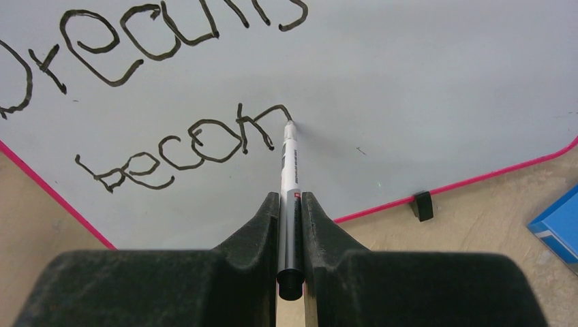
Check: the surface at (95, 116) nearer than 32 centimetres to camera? yep
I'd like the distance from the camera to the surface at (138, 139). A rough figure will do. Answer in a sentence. The depth is 21 centimetres.
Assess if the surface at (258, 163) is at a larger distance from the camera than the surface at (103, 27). yep
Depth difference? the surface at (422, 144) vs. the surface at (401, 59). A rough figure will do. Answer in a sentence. Depth difference is 4 centimetres.
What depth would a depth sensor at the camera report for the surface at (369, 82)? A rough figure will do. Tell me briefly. Close to 20 centimetres.
